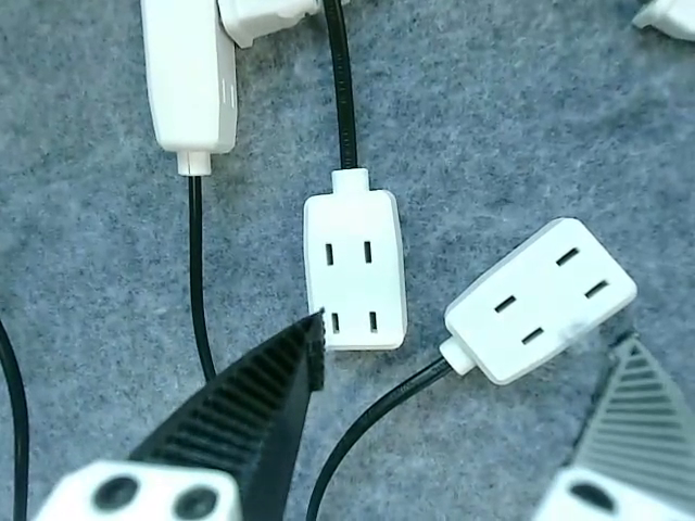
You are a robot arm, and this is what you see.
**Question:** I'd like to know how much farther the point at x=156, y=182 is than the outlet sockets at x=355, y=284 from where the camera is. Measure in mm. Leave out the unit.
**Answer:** 28

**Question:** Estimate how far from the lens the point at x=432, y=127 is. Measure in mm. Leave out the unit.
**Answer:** 173

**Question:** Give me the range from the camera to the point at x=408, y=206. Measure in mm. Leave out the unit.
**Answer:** 176

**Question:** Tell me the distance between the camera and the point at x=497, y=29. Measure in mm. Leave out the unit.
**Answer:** 168

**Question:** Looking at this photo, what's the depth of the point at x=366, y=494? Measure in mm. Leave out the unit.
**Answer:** 184

